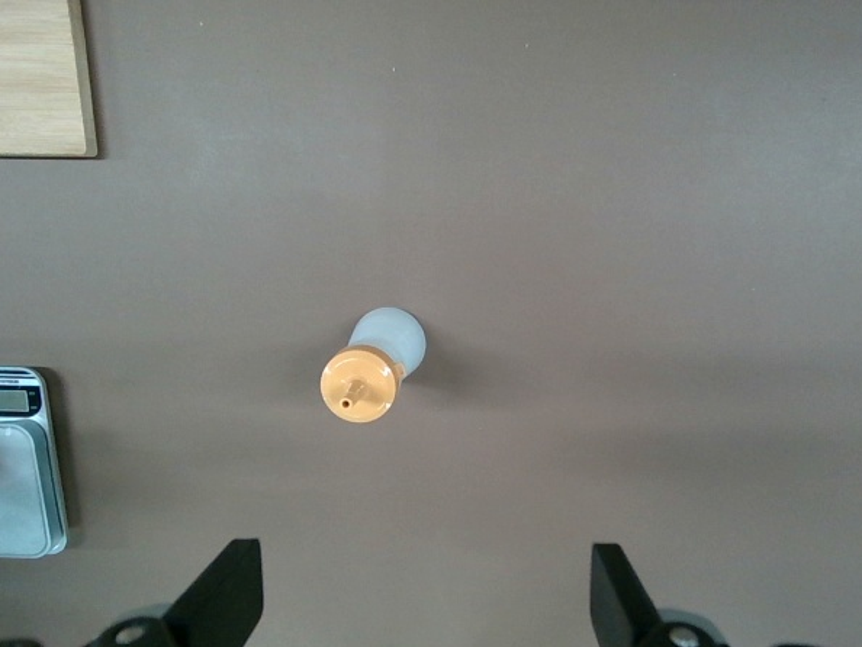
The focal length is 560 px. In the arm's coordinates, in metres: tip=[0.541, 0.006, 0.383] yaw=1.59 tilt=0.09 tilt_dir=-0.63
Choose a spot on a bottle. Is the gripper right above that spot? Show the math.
Bottle: at (369, 369)
Spot straight below the gripper: (473, 338)
Offset right in the image ≈ -0.067 m
Offset up in the image ≈ 0.005 m, ignoring height (the point only appears below the landing spot because of the viewpoint)
Image right, in the arm's axes = (cos(yaw), sin(yaw)) = (cos(1.59), sin(1.59)) = (-0.019, 1.000)
Image up, in the arm's axes = (-sin(yaw), cos(yaw)) = (-1.000, -0.019)
Move = offset right · image right + offset up · image up = -0.067 · (-0.019, 1.000) + 0.005 · (-1.000, -0.019) = (-0.004, -0.067) m
Goal = tip + move = (0.541, 0.006) + (-0.004, -0.067) = (0.537, -0.061) m
Distance to move = √((-0.004)² + (-0.067)²) = 0.067 m
Lined up (within 0.02 m)? 0.067 ≥ 0.02, so no
